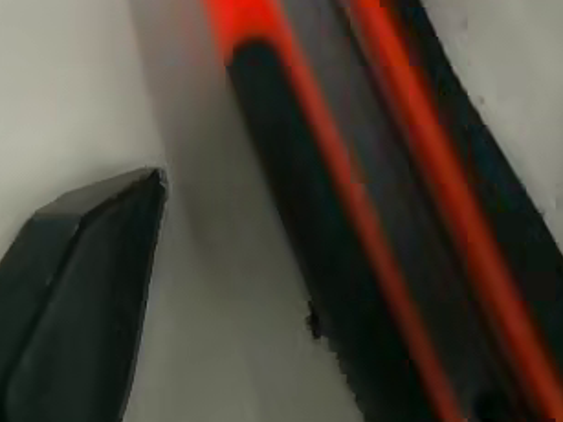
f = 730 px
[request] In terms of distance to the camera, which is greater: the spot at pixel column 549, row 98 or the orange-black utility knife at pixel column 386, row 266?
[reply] The spot at pixel column 549, row 98.
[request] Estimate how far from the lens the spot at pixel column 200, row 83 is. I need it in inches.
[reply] Around 4.2 in.
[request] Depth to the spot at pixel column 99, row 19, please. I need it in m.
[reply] Around 0.105 m.
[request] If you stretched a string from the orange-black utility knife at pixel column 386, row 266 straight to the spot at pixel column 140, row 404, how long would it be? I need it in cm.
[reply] Around 3.6 cm.
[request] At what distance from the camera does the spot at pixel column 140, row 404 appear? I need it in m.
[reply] Around 0.096 m.
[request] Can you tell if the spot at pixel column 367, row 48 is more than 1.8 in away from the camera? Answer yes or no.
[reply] Yes.
